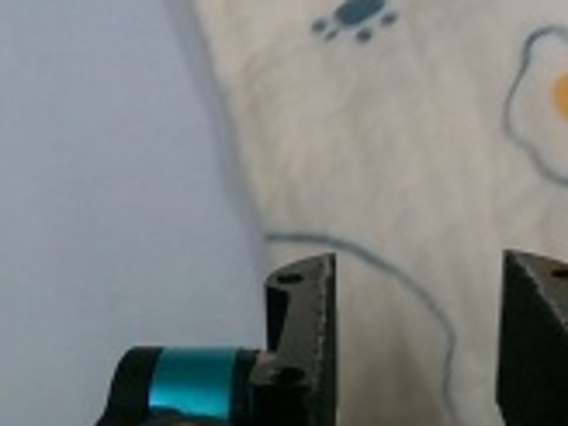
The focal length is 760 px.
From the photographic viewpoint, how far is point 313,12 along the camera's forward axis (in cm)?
15.9

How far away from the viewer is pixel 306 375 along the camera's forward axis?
71 millimetres

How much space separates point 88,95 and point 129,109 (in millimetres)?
11

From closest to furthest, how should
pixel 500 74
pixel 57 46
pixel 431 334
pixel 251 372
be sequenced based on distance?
pixel 251 372, pixel 431 334, pixel 500 74, pixel 57 46

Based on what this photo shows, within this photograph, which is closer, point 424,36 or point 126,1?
point 424,36

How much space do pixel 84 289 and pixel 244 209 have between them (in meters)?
0.03

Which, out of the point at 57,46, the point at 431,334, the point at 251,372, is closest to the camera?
the point at 251,372

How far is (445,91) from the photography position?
143 millimetres

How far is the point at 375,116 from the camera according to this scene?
14.4cm

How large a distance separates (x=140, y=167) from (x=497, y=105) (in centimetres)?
6.9

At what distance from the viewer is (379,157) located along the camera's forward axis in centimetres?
13.9

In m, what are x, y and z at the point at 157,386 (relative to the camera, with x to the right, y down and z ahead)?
(-0.013, 0.018, 0.080)

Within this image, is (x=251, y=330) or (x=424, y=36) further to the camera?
(x=424, y=36)

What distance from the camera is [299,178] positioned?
0.14 metres

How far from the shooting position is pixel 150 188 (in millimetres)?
147

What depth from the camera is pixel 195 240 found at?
139 mm

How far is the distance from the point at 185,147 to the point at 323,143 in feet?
0.09

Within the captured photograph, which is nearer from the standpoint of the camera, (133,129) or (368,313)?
(368,313)

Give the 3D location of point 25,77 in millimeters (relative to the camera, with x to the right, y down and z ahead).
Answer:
(-54, -28, 168)

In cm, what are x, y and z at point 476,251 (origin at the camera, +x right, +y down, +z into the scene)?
(3.3, 0.7, 12.6)

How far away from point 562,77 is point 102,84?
92mm

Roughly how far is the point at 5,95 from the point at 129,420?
4.30 inches

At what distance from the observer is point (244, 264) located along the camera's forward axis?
13.5 centimetres
